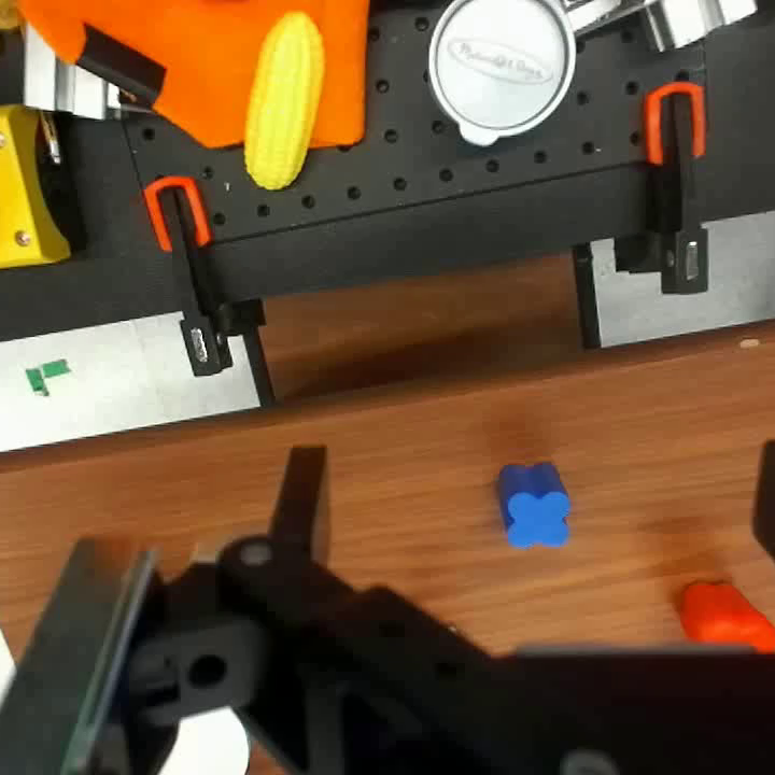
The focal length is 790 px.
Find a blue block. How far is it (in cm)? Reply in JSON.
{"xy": [536, 504], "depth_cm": 45.0}
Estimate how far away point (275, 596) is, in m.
0.105
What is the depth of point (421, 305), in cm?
57.8
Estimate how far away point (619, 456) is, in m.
0.486
